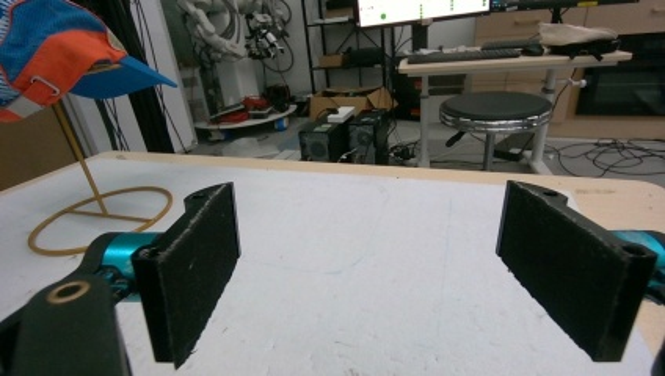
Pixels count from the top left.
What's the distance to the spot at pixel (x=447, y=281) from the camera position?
275 mm
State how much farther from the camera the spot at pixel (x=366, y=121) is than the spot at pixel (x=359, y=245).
1482 mm
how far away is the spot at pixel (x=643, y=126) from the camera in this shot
2115 mm
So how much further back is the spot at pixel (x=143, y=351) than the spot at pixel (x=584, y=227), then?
171 mm
